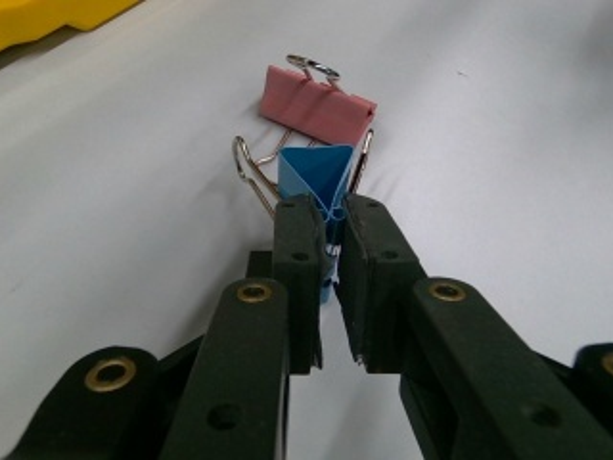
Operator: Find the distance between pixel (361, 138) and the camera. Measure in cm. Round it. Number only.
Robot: 17
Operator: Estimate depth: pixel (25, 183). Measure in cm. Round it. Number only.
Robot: 14
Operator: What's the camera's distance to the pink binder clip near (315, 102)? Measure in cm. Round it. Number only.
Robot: 16
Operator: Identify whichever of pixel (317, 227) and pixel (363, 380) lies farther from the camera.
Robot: pixel (363, 380)
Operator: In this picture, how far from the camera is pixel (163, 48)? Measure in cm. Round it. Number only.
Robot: 19
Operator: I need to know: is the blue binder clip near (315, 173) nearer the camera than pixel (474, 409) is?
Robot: No.
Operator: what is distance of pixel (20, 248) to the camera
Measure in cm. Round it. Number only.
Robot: 13
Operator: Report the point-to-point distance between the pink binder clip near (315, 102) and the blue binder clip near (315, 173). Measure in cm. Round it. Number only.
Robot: 6
